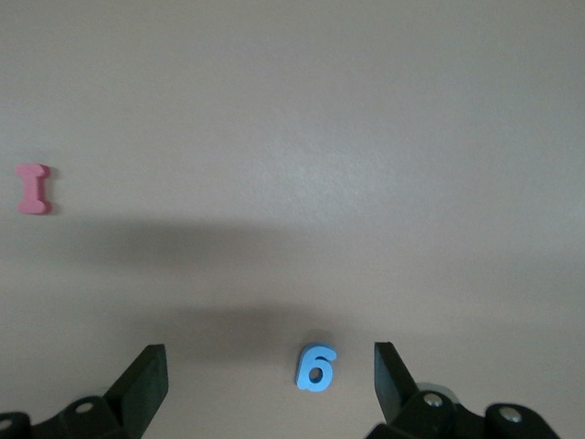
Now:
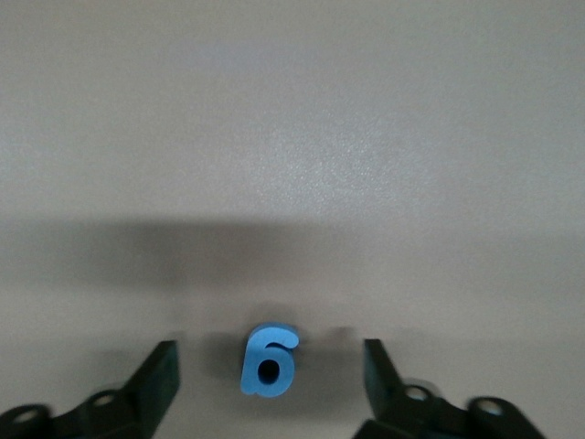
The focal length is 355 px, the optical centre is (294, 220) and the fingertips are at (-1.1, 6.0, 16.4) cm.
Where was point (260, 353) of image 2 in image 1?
[311, 362]
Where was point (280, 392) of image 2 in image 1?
[321, 388]
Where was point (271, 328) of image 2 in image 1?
[319, 347]
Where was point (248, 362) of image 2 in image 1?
[303, 368]
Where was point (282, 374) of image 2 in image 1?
[325, 376]
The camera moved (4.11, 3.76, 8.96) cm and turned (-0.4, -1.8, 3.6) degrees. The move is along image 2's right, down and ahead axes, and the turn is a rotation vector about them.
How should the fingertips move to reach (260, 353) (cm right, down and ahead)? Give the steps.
In image 1: (311, 362)
Lens distortion: small
With the camera's turn undone = (311, 362) rotated by (0.4, 1.8, -3.6) degrees = (331, 358)
Parallax in x = 331 - 260 = 71 px
Pixels from centre = 331 - 294 = 37 px
Depth = (focal length * move right - pixels from centre * move ahead) / parallax = (355 * 4.11 - 37 * 8.96) / 71 = (1459.05 - 331.52) / 71 = 1127.53 / 71 = 15.9 cm
Right of the camera = (x - centre x) * depth / focal length = (260 - 294) * 15.9 / 355 = -1.5 cm
Down from the camera = (y - centre y) * depth / focal length = (353 - 220) * 15.9 / 355 = 6.0 cm
Offset = (right, down, depth) - fingertips = (-1.5, 6.0, 15.9) - (-1.1, 6.0, 16.4) = (-0.4, 0.0, -0.5) cm
Between the fingers? yes
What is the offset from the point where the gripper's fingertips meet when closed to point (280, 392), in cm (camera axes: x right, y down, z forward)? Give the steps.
In image 1: (321, 388)
Lens distortion: small
With the camera's turn undone = (321, 388) rotated by (0.4, 1.8, -3.6) degrees = (343, 383)
Parallax in x = 343 - 280 = 63 px
Pixels from centre = 343 - 294 = 49 px
Depth = (focal length * move right - pixels from centre * move ahead) / parallax = (355 * 4.11 - 49 * 8.96) / 63 = (1459.05 - 439.04) / 63 = 1020.01 / 63 = 16.2 cm
Right of the camera = (x - centre x) * depth / focal length = (280 - 294) * 16.2 / 355 = -0.6 cm
Down from the camera = (y - centre y) * depth / focal length = (392 - 220) * 16.2 / 355 = 7.8 cm
Offset = (right, down, depth) - fingertips = (-0.6, 7.8, 16.2) - (-1.1, 6.0, 16.4) = (0.5, 1.8, -0.2) cm
Between the fingers? no
